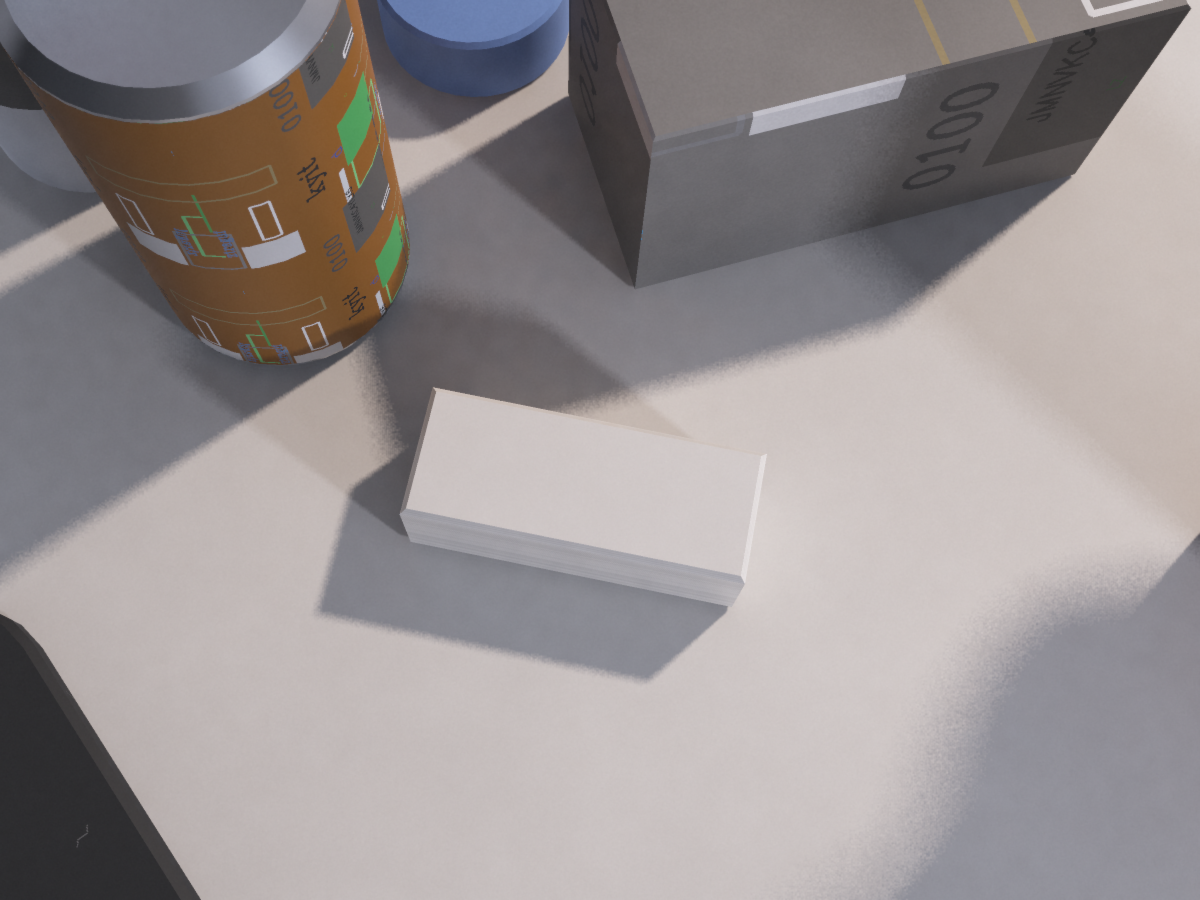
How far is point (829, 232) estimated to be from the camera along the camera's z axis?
362 millimetres

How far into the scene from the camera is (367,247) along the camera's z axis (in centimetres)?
31.5

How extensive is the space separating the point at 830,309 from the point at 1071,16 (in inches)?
3.72

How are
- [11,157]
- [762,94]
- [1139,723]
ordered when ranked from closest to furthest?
[762,94], [1139,723], [11,157]

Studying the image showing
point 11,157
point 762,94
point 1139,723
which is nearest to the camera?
point 762,94

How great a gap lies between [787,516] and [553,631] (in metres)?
0.067

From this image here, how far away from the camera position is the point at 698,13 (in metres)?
0.300

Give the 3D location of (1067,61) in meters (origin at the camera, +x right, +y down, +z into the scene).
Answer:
(0.109, -0.091, 0.311)

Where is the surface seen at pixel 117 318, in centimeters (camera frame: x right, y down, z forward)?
(-12.8, -3.5, 35.2)

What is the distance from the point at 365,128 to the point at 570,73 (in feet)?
0.324

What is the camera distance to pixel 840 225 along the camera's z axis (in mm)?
359

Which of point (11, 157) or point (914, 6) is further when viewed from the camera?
point (11, 157)

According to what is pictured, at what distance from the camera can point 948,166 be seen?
345 millimetres

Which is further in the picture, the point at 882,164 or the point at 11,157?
the point at 11,157

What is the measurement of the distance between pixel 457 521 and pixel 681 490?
0.053m

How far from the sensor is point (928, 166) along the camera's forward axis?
0.341 meters

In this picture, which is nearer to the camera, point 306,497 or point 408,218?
point 306,497

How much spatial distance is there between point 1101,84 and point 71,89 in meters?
0.237

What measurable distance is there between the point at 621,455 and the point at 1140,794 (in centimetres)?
14.9

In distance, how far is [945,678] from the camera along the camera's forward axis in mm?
328

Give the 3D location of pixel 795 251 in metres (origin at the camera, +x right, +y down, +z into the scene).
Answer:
(0.054, -0.054, 0.365)

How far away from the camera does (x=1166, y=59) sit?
388mm

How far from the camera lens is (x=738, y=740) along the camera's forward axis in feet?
1.054
